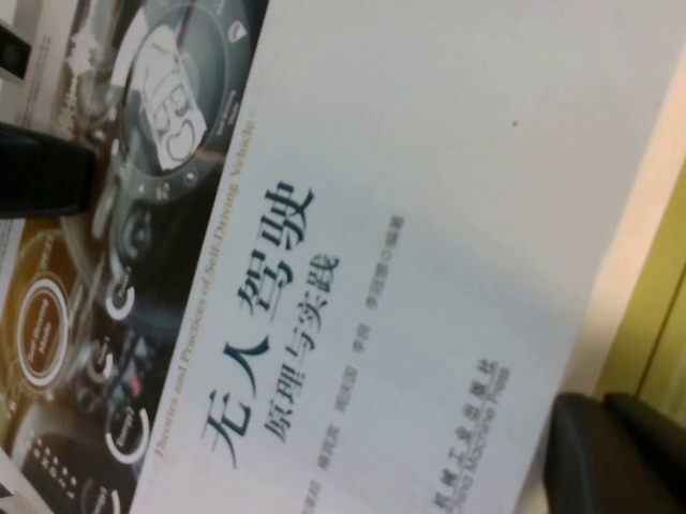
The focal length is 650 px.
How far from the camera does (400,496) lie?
0.128 metres

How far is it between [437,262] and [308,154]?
42 millimetres

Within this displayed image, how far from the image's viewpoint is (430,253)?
0.127m

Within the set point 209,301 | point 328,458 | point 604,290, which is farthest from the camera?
point 209,301

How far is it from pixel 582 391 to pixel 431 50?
0.234ft

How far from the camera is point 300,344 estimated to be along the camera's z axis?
0.478 feet

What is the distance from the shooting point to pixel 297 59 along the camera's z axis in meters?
0.152

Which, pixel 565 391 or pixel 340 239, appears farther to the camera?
pixel 340 239

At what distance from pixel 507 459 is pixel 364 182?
6.2 centimetres

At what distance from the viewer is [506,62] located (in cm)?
12.0

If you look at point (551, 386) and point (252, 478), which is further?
point (252, 478)

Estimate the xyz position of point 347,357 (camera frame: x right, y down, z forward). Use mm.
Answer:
(1, 18, 138)

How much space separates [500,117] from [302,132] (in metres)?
0.048

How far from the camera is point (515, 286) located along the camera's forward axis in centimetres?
11.7

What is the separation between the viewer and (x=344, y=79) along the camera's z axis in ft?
0.468

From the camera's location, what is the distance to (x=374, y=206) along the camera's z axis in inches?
5.35

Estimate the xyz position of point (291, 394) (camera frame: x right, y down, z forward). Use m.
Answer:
(-0.011, 0.028, 0.147)

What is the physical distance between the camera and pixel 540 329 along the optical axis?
0.376 feet

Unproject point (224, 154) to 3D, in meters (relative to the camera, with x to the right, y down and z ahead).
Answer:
(-0.030, -0.030, 0.167)

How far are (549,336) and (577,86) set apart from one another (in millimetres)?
44

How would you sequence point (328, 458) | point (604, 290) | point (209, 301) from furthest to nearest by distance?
point (209, 301)
point (328, 458)
point (604, 290)

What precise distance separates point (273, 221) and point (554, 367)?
0.072 m

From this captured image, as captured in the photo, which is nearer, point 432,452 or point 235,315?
point 432,452
